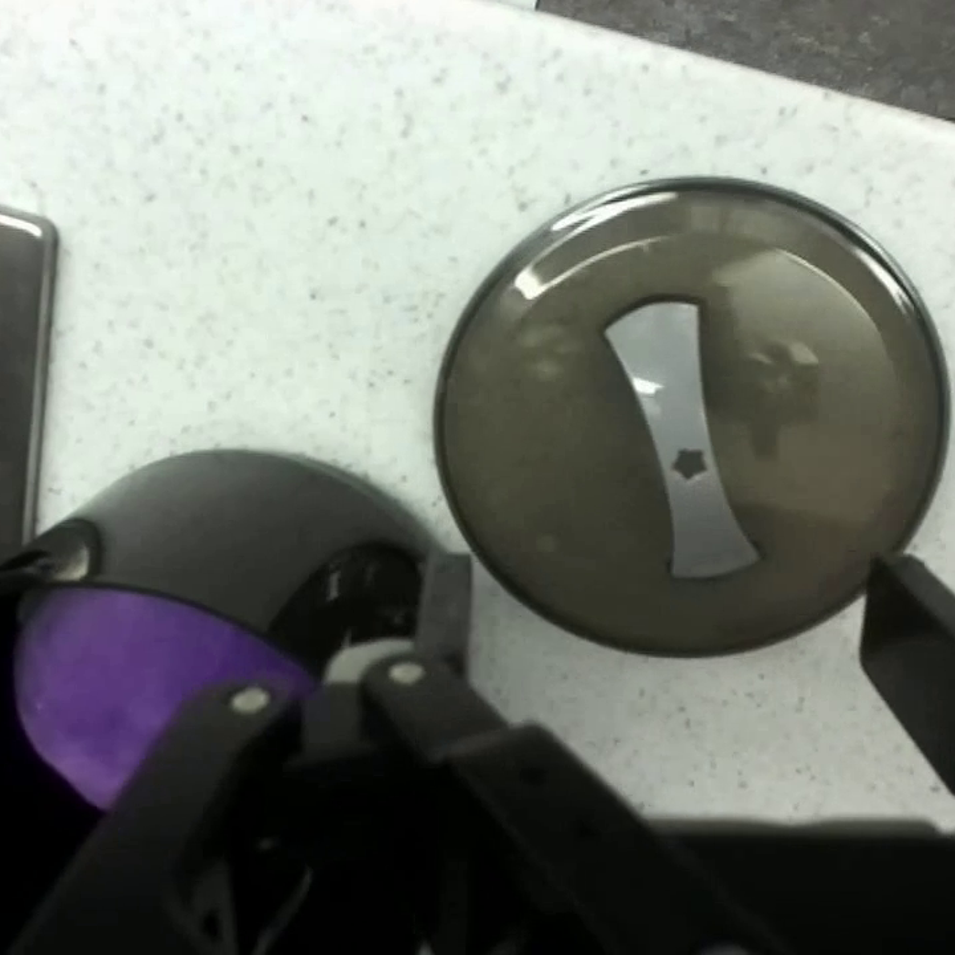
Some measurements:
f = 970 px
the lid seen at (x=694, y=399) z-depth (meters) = 0.204
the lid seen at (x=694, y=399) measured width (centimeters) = 11.1
